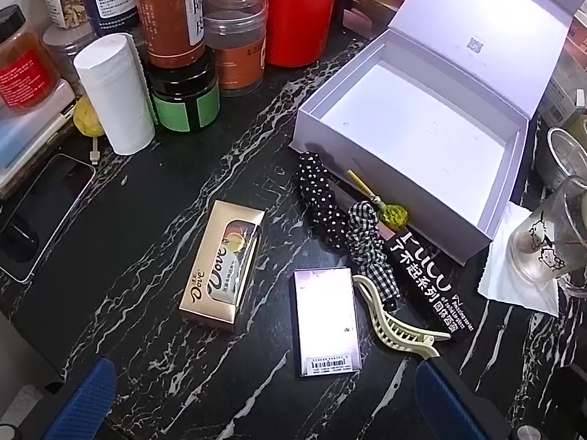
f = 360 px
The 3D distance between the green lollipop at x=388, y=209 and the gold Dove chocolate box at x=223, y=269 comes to 16.4 centimeters.
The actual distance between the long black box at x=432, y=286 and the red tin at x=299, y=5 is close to 32.8 centimeters.
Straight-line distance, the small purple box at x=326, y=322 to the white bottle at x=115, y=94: 27.3 centimeters.
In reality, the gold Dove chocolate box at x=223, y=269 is 4.4 centimeters wide.
